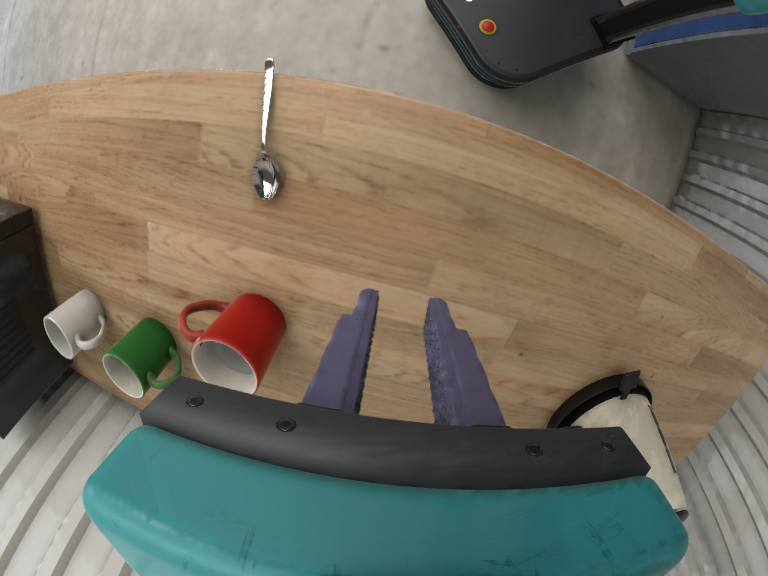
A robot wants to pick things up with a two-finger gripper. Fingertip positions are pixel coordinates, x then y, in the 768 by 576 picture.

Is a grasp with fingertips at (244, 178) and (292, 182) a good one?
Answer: Yes

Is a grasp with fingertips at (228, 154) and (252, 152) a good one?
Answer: No

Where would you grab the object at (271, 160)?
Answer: [[253, 139], [280, 138]]

